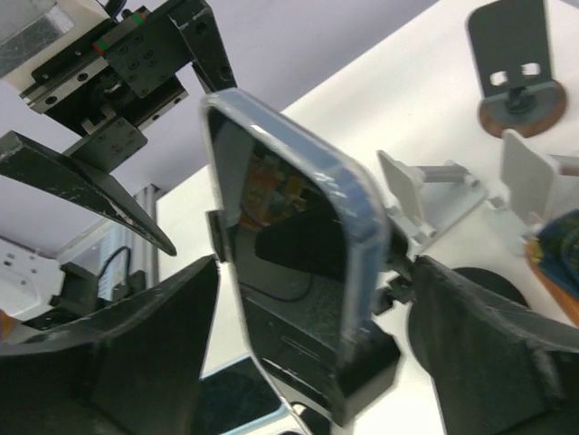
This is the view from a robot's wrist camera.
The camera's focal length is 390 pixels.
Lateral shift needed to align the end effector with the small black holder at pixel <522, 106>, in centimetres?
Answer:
23.0 centimetres right
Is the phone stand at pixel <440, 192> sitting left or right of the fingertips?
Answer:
right
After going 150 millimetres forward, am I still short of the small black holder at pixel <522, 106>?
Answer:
yes
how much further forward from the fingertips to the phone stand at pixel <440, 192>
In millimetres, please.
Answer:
222 millimetres
